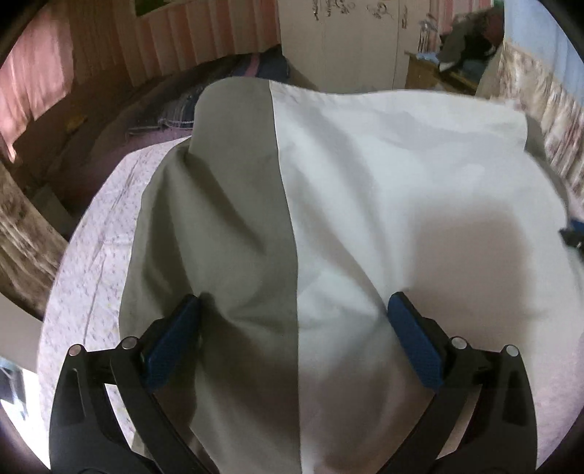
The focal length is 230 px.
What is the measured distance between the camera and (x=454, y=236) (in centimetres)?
11.5

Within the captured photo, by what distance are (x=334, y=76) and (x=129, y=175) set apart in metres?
2.34

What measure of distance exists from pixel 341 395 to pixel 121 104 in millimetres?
2450

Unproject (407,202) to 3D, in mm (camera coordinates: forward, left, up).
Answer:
(134, -75, 21)

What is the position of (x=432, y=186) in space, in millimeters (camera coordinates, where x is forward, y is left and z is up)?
(136, -100, 34)

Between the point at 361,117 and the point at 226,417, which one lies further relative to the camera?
the point at 361,117

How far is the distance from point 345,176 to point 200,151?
0.347 feet

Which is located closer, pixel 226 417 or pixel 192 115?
pixel 226 417

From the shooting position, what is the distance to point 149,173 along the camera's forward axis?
0.798 feet

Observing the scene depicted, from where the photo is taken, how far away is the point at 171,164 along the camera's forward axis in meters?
0.13

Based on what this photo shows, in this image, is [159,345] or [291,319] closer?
[159,345]

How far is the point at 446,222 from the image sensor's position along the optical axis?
12.1cm

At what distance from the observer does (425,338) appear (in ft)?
0.22

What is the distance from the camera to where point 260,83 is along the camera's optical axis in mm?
193

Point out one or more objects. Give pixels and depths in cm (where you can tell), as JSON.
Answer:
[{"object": "pillow", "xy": [171, 112], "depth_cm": 90.5}, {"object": "pink flowered bedsheet", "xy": [94, 233]}, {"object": "white wardrobe", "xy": [346, 44], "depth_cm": 157.6}]

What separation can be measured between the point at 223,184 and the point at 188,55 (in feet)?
10.23

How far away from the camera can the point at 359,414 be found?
0.07 m

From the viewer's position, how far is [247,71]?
4.226ft
